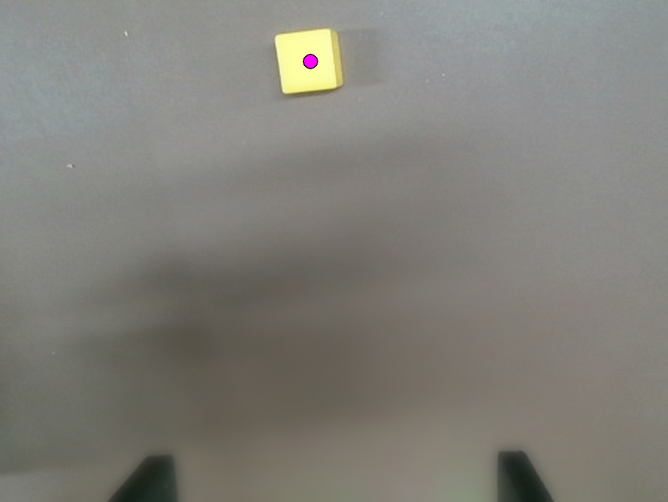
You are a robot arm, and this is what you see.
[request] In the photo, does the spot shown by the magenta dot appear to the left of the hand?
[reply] Yes.
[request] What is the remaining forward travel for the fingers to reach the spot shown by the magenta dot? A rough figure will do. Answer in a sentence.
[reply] Along where the gripper points, the separation between its tips and the spot shown by the magenta dot is 346 mm.
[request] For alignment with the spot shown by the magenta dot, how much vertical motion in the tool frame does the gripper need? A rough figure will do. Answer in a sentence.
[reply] On the wrist cam picture, the spot shown by the magenta dot is away from where the fingers aim, vertically, by 199 mm up.
